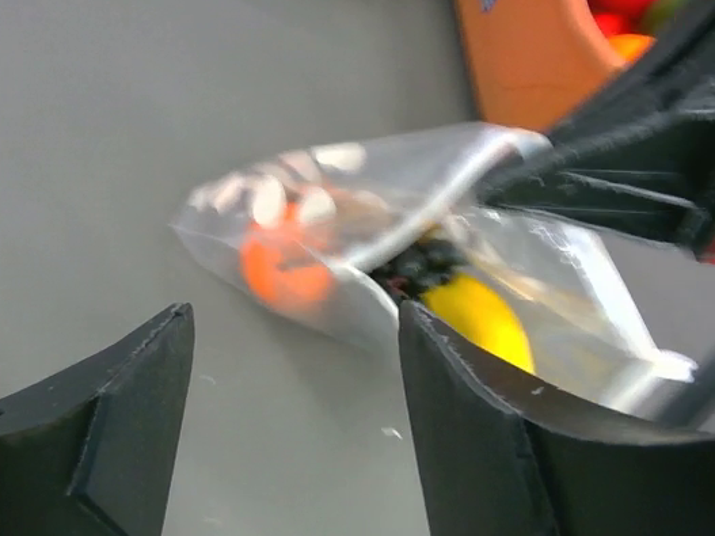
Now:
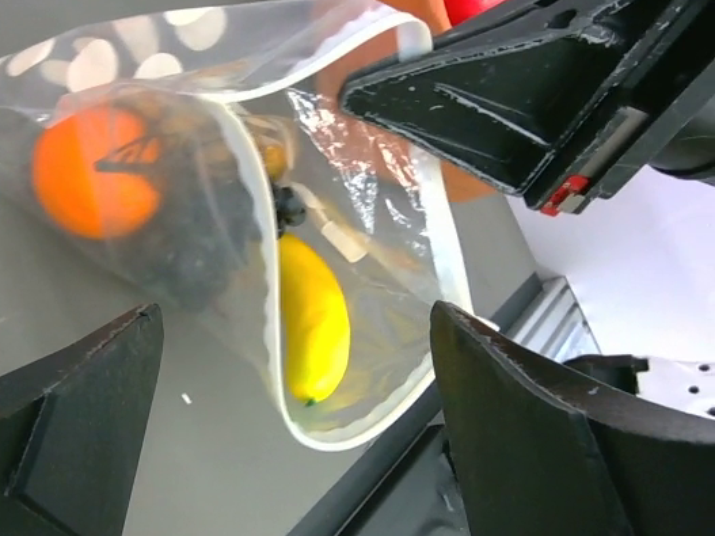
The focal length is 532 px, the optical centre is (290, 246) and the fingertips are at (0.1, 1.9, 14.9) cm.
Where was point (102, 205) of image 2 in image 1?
[289, 290]
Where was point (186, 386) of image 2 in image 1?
[391, 420]
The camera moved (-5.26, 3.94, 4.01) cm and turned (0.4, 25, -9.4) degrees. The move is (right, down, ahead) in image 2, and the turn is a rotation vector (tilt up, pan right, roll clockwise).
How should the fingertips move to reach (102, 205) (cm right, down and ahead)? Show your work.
Match in image 1: (289, 290)
Lens distortion: small
With the camera's turn undone = (289, 290) rotated by (-0.4, -25, 9.4) degrees = (33, 277)
Disparity in y = 277 − 205 = 72 px
Pixels from centre = 277 − 246 = 31 px
Depth = (focal length × move down − pixels from centre × move ahead) / disparity = (532 × 3.94 − 31 × 4.01) / 72 = (2096.08 − 124.31) / 72 = 1971.77 / 72 = 27.4 cm
Right of the camera = (x − centre x) × depth / focal length = (102 − 290) × 27.4 / 532 = -9.7 cm
Down from the camera = (y − centre y) × depth / focal length = (205 − 246) × 27.4 / 532 = -2.1 cm
From the fingertips = (right, down, depth) − fingertips = (-9.7, -2.1, 27.4) − (0.1, 1.9, 14.9) = (-9.8, -4.0, 12.5) cm
Would closing now pinch that exact spot? no
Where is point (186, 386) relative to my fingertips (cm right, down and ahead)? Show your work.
Match in image 1: (391, 420)
Lens distortion: small
With the camera's turn undone = (391, 420) rotated by (-0.4, -25, 9.4) degrees = (124, 424)
Disparity in x = 124 − 186 = -62 px
Pixels from centre = 124 − 290 = -166 px
Depth = (focal length × move right − pixels from centre × move ahead) / disparity = (532 × (-5.26) − (-166) × 4.01) / (-62) = (-2798.32 − (-665.66)) / (-62) = -2132.66 / (-62) = 34.4 cm
Right of the camera = (x − centre x) × depth / focal length = (186 − 290) × 34.4 / 532 = -6.7 cm
Down from the camera = (y − centre y) × depth / focal length = (386 − 246) × 34.4 / 532 = 9.1 cm
From the fingertips = (right, down, depth) − fingertips = (-6.7, 9.1, 34.4) − (0.1, 1.9, 14.9) = (-6.8, 7.2, 19.5) cm
Would closing now pinch that exact spot? no
